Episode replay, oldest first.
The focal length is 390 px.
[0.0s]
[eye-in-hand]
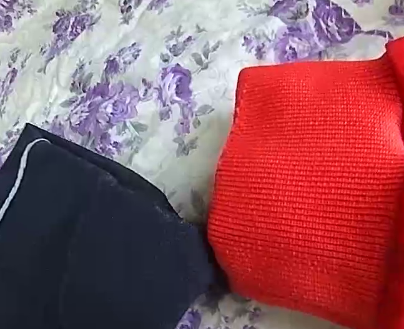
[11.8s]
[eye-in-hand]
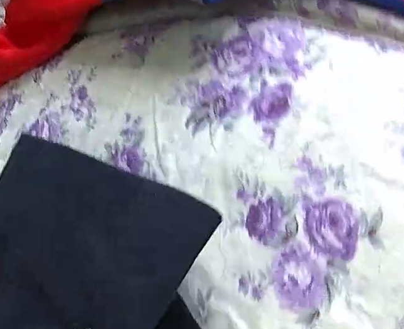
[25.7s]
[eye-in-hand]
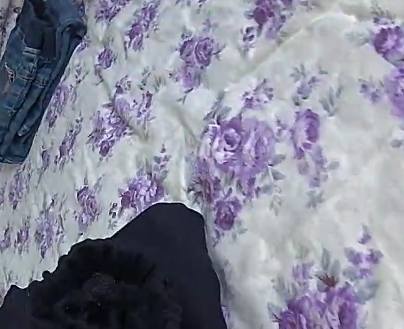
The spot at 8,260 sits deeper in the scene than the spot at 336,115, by 314 mm.
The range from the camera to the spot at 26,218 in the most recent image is 454 mm.
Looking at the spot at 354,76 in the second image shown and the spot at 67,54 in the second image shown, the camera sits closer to the spot at 354,76 in the second image shown.
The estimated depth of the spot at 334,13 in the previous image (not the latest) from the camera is 166 mm.
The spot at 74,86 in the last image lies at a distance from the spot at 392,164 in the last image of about 378 mm.
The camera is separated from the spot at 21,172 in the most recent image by 527 mm.
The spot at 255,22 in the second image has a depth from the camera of 187 mm.
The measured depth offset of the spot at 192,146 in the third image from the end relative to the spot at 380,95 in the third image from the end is 49 mm.
